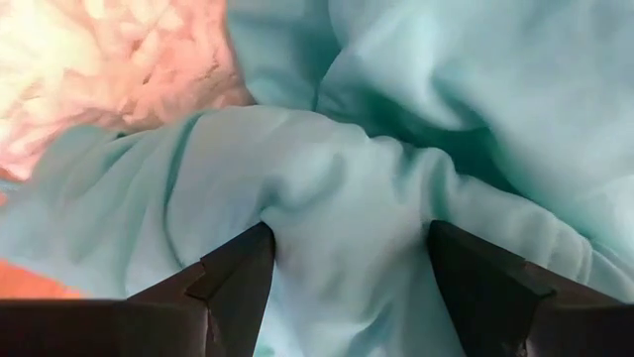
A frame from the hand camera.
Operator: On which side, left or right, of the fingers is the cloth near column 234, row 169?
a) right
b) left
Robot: b
